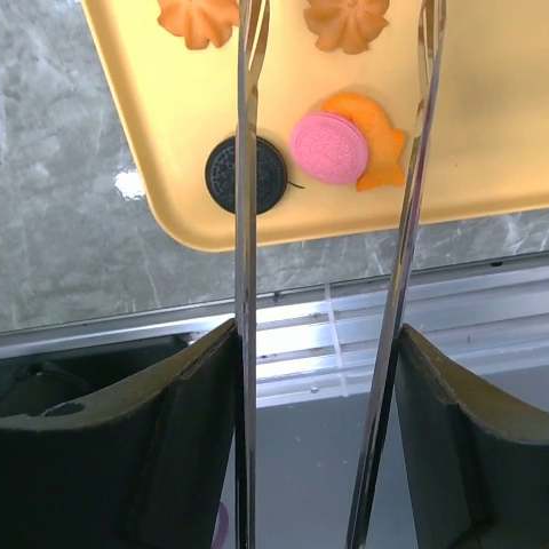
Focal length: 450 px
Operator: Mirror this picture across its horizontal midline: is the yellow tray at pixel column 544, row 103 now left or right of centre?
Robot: right
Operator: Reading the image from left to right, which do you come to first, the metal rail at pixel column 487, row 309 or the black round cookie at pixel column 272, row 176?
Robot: the black round cookie
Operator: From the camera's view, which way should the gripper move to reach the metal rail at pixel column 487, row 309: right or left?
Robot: right
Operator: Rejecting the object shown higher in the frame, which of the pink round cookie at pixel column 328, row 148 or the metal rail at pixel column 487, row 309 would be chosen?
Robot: the metal rail
